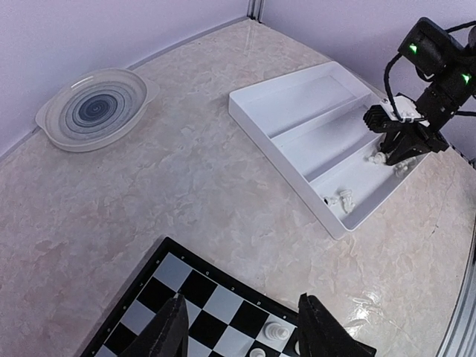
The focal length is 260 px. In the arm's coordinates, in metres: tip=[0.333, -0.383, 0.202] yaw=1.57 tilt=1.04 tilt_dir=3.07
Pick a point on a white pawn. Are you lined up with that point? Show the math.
White pawn: pixel (275, 331)
Going straight down, the gripper lands at: (223, 323)
Gap right in the image ≈ 0.053 m
Gap up in the image ≈ -0.011 m
Image right, in the arm's axes = (cos(yaw), sin(yaw)) = (cos(1.57), sin(1.57)) = (0.001, 1.000)
Image up, in the arm's axes = (-sin(yaw), cos(yaw)) = (-1.000, 0.001)
Move = gap right × image right + gap up × image up = 0.053 × (0.001, 1.000) + (-0.011) × (-1.000, 0.001) = (0.011, 0.053) m
New position = tip + move = (0.333, -0.383) + (0.011, 0.053) = (0.344, -0.330) m
Distance to move = √(0.011² + 0.053²) = 0.054 m
Lined up (within 0.02 m)? 0.054 ≥ 0.02, so no
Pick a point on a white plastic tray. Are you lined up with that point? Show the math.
White plastic tray: pixel (303, 150)
Going straight down, the gripper lands at: (223, 323)
Gap right in the image ≈ 0.118 m
Gap up in the image ≈ 0.236 m
Image right, in the arm's axes = (cos(yaw), sin(yaw)) = (cos(1.57), sin(1.57)) = (0.001, 1.000)
Image up, in the arm's axes = (-sin(yaw), cos(yaw)) = (-1.000, 0.001)
Move = gap right × image right + gap up × image up = 0.118 × (0.001, 1.000) + 0.236 × (-1.000, 0.001) = (-0.236, 0.118) m
New position = tip + move = (0.333, -0.383) + (-0.236, 0.118) = (0.097, -0.265) m
Distance to move = √((-0.236)² + 0.118²) = 0.264 m
Lined up (within 0.02 m)? 0.264 ≥ 0.02, so no
